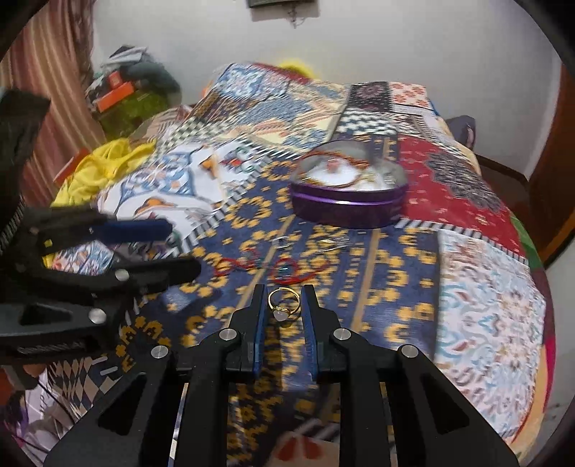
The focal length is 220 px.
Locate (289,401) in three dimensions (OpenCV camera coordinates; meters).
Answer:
(0.005, 0.081, 0.088)

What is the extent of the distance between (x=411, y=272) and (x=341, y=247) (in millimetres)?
54

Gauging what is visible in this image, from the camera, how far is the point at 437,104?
97.7 centimetres

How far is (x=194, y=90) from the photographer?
1.345m

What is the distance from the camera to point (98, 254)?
0.169m

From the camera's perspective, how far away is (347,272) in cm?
14.3

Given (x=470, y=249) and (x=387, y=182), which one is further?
(x=387, y=182)

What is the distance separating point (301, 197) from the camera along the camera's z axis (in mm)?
169

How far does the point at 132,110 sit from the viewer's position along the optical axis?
111.2 centimetres

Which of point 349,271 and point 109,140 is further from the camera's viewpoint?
point 109,140

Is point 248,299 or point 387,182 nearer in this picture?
point 248,299

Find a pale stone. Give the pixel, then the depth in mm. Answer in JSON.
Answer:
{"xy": [281, 314], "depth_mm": 128}

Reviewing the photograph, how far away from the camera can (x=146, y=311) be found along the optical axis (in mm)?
124

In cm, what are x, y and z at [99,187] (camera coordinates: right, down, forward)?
(-52.0, -14.5, 46.7)

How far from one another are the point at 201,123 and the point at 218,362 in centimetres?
56.1

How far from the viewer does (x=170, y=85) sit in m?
1.258

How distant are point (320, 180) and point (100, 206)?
0.240 meters

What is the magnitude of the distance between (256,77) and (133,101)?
47.59 inches
